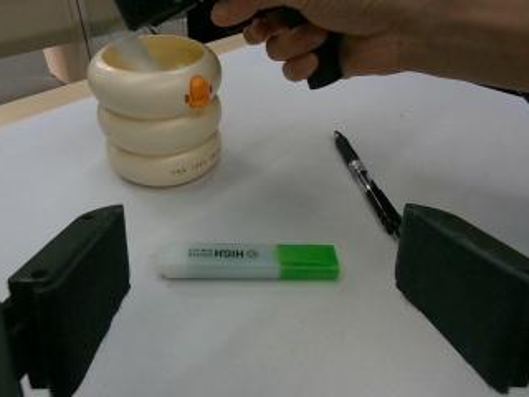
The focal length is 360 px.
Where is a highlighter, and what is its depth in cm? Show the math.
Location: (187, 260)
Opposite edges: (157, 261), (338, 261)
Size in the image = 338 - 157 = 181 px
Physical size ~ 11.9 cm
Depth = focal length * physical size / size in the image = 360 * 11.9 / 181 = 23.7 cm
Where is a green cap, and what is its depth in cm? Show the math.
Location: (308, 262)
Opposite edges: (280, 262), (338, 262)
Size in the image = 338 - 280 = 58 px
Physical size ~ 3.9 cm
Depth = focal length * physical size / size in the image = 360 * 3.9 / 58 = 24.2 cm
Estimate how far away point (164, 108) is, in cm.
25.3
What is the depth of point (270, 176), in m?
0.32
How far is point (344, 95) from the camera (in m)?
0.45
